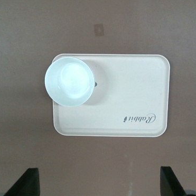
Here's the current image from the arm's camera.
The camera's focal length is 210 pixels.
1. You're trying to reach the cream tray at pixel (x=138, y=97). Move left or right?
right
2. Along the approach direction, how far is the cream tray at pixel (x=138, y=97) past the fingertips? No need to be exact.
0.39 meters
